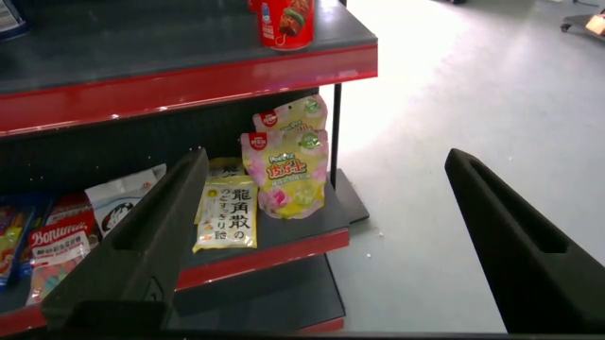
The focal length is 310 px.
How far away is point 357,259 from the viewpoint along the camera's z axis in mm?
1292

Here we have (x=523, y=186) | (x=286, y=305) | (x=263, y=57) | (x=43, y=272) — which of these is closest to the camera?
(x=263, y=57)

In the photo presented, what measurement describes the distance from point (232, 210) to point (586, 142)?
2.068 metres

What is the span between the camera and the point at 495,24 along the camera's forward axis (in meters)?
2.800

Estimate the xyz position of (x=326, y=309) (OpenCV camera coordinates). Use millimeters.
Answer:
(67, 444, 996)

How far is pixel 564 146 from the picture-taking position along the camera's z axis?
177.3 cm

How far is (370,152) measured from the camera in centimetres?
174.8

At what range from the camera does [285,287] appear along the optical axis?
41.03 inches

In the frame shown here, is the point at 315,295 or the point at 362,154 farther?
the point at 362,154

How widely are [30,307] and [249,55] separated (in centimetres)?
63.2

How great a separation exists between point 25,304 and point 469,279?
4.439ft

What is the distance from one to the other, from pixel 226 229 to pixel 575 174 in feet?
5.999

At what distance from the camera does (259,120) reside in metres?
0.657

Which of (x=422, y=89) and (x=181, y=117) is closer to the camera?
(x=181, y=117)

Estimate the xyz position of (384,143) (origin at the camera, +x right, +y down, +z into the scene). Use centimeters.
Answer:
(45.1, -14.6, 180.4)

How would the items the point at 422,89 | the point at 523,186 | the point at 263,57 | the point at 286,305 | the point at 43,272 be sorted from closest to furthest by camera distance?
1. the point at 263,57
2. the point at 43,272
3. the point at 286,305
4. the point at 523,186
5. the point at 422,89

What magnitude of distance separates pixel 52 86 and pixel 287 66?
0.790 feet

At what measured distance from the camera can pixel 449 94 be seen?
209.8 cm

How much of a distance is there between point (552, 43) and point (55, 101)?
3291 millimetres

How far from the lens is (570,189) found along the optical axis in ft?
5.140

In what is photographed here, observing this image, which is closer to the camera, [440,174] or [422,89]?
[440,174]

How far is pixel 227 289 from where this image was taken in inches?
40.80

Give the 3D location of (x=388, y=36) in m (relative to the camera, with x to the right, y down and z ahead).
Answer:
(0.699, -1.109, 2.646)
